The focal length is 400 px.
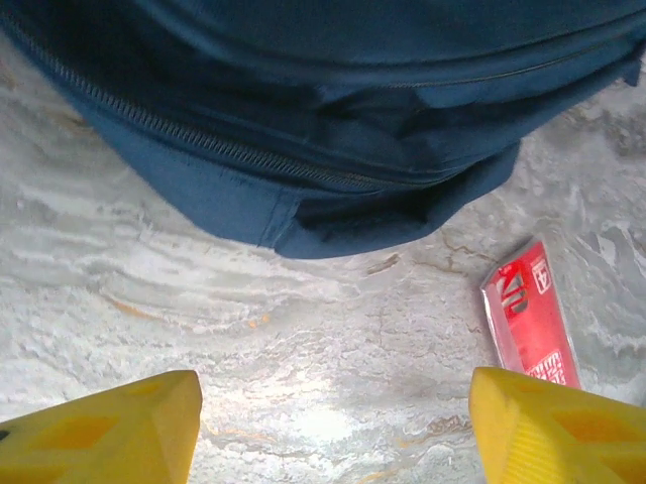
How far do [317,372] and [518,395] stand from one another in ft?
0.518

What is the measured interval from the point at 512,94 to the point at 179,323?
177mm

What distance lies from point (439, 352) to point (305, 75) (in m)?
0.201

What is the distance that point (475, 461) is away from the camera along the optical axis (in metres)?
0.280

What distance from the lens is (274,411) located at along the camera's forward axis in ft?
0.685

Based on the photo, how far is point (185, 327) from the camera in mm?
186

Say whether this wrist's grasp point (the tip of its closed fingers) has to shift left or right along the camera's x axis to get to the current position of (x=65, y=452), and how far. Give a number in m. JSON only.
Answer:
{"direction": "left", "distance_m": 0.041}

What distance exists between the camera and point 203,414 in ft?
0.630

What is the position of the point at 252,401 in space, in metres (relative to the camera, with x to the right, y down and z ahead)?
(-0.039, 0.082, 0.203)

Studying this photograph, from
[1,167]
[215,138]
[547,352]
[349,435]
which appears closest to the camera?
[215,138]

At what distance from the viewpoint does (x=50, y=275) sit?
161mm

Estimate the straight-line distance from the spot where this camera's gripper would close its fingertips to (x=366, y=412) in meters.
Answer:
0.159

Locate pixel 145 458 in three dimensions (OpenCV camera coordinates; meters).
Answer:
(-0.032, 0.038, 0.069)

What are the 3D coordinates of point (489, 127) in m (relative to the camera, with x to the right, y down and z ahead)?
(0.065, -0.047, 0.160)

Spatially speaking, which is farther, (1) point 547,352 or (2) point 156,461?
(1) point 547,352

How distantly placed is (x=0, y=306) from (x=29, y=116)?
0.249 ft

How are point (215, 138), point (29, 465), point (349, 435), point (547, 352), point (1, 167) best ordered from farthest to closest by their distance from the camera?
point (547, 352) > point (349, 435) > point (1, 167) > point (215, 138) > point (29, 465)

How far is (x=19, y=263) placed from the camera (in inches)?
6.15

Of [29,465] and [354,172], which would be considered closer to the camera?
[29,465]

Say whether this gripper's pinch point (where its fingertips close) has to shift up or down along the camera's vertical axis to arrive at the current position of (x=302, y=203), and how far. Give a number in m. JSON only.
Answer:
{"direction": "up", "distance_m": 0.049}

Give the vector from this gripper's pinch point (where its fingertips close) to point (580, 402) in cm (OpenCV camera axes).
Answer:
(4.4, -0.6, -2.2)

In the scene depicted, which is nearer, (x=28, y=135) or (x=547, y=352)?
(x=28, y=135)

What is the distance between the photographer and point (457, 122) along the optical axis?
0.519ft

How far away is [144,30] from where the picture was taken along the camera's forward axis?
0.397 ft

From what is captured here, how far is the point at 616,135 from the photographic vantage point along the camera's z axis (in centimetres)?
34.2

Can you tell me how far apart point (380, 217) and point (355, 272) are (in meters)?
0.074

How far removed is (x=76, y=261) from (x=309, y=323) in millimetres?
114
